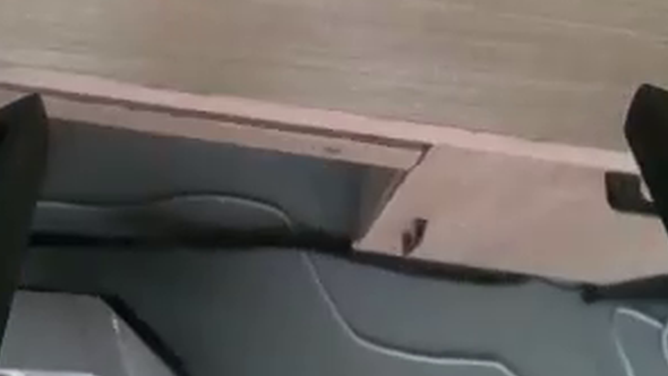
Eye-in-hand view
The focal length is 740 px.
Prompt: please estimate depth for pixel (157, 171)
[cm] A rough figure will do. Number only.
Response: 107

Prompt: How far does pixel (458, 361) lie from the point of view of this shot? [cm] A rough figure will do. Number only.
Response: 108

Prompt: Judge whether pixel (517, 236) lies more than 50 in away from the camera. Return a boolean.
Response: false

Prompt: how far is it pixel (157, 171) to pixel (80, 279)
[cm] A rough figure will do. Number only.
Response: 19

